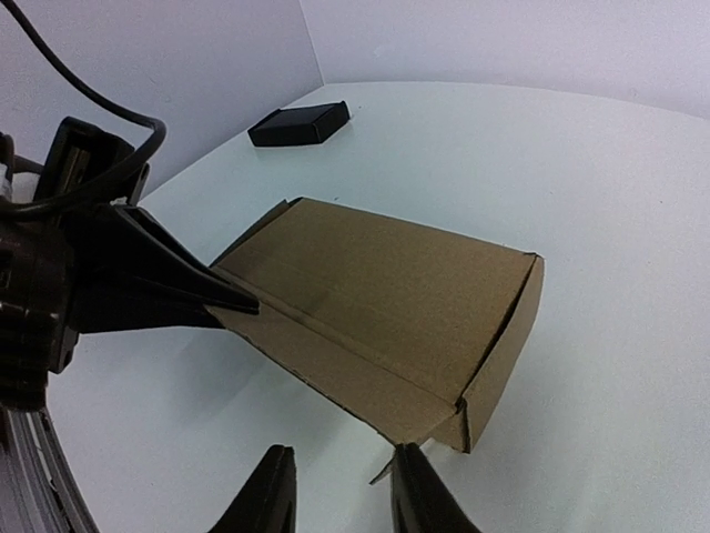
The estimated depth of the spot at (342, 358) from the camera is 0.16m.
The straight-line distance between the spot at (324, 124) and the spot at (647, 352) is 0.45m.
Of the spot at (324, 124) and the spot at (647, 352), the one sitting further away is the spot at (324, 124).
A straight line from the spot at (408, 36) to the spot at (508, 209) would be 0.48m long.
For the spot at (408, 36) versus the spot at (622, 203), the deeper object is the spot at (408, 36).
